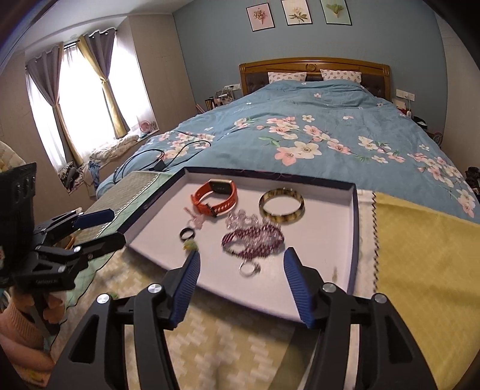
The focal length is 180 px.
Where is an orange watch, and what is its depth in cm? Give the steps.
Pixel: (217, 186)
Edge pixels: (197, 210), (234, 184)
Size in the image = √((234 - 197)² + (210 - 184)²) = 45 px
True size ≈ 6.6 cm
Distance = focal length × true size / size in the image = 180 × 6.6 / 45 = 26.4 cm
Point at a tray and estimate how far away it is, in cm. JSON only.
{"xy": [324, 238], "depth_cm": 19.5}
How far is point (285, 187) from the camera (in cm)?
26.3
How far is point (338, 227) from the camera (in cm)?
20.3
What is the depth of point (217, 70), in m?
2.055
